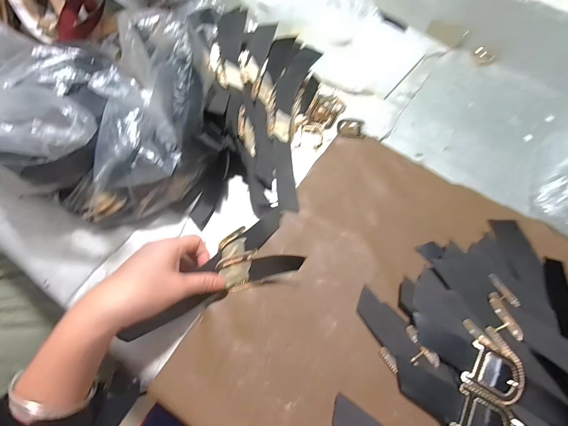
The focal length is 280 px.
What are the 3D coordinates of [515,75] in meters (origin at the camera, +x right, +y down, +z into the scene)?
(0.456, -0.271, 0.541)

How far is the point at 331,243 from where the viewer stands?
0.378 meters

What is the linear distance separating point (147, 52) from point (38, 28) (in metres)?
0.382

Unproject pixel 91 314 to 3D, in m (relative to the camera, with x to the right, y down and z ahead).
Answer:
(-0.159, 0.084, 0.229)

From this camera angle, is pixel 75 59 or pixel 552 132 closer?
pixel 75 59

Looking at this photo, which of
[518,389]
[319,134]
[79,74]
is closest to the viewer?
[518,389]

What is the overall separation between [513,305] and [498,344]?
63mm

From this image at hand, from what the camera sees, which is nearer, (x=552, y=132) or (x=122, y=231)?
(x=122, y=231)

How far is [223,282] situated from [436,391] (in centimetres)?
25.8

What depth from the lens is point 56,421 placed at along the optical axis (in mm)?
226

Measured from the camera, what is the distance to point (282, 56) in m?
0.430

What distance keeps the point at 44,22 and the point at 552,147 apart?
938 millimetres

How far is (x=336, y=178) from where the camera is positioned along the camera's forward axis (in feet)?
1.397

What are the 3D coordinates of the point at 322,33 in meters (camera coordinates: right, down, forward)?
(0.074, -0.347, 0.532)

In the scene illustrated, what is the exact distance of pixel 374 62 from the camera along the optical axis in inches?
21.22

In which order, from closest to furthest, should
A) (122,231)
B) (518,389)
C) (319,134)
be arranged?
(518,389), (122,231), (319,134)

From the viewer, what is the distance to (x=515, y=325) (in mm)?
318

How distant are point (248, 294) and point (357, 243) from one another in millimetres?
161

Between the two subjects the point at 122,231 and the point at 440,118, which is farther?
the point at 440,118

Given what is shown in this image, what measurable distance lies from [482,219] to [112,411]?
1.621 feet

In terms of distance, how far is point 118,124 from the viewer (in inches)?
12.53

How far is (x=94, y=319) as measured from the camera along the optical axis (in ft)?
0.749

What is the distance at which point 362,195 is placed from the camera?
0.416 meters
